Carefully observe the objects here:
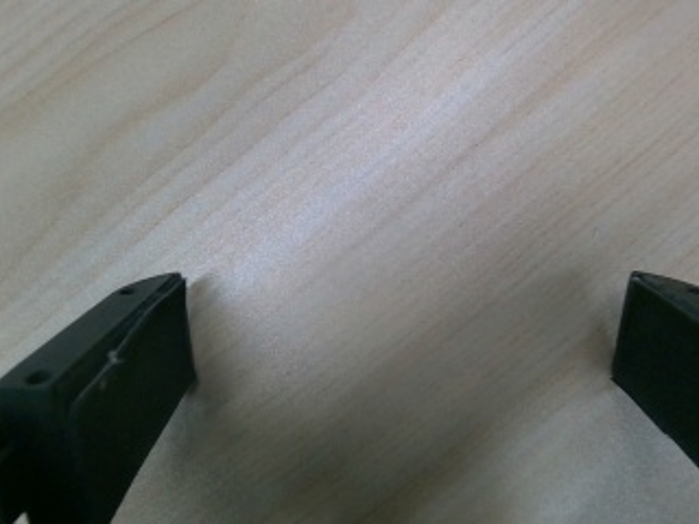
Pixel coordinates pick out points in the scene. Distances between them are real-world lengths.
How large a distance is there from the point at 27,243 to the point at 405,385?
85mm

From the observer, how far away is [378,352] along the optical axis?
0.325ft

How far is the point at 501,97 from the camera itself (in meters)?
0.10

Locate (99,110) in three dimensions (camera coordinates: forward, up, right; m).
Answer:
(0.104, 0.033, -0.055)

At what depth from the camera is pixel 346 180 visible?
103 mm

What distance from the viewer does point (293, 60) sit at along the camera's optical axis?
0.346ft

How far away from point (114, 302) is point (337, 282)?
43 millimetres

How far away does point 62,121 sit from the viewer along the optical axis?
0.341 feet

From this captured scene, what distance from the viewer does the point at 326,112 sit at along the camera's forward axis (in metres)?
0.10

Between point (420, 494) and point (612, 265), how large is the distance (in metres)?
0.06

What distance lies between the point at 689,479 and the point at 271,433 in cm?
8.7

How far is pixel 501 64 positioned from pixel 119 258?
9.4 centimetres

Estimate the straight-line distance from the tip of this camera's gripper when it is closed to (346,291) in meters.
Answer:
0.02

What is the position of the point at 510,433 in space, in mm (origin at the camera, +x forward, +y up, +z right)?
(98, -36, 33)

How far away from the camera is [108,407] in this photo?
6.2cm

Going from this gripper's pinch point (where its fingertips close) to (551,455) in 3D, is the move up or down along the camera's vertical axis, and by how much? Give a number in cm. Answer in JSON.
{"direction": "down", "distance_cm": 3.3}

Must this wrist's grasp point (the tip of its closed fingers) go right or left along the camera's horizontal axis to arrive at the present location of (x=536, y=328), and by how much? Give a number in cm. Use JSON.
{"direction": "right", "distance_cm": 2.8}

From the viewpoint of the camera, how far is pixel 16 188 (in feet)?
0.34

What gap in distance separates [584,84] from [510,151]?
2.4 centimetres

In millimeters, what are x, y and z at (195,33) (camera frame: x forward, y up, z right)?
(106, 51, -35)

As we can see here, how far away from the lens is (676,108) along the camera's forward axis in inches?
4.12

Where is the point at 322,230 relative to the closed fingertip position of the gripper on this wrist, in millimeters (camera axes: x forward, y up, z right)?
(-12, 14, -17)
